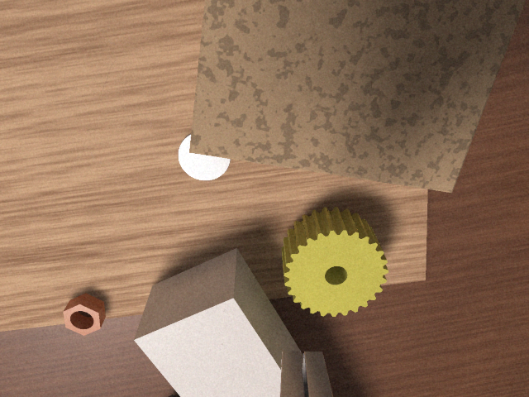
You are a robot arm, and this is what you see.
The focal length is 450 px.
| left or right from the fingertips to the coin seen at column 201, row 163 | Left |
| left-right and up-down from the tool axis to the box seen at column 350, row 84 | Right: 19 millimetres / up: 55 millimetres |
| closer_to_gripper the nut seen at column 81, row 320 or the block seen at column 215, row 332 | The block |
| the gear seen at column 327, row 250 distance from fingertips | 81 millimetres |
| fingertips to the spot at pixel column 124, row 141 | Left: 64 millimetres / up: 25 millimetres / forward: 98 millimetres |
| the coin seen at column 201, row 163 above/below tool axis (wrist cam) | Up: 17 millimetres |
| fingertip-to-spot at pixel column 367, row 67 lateral offset | Right: 23 millimetres |
| sideways alignment to the spot at pixel column 177, row 261 | Left: 48 millimetres |
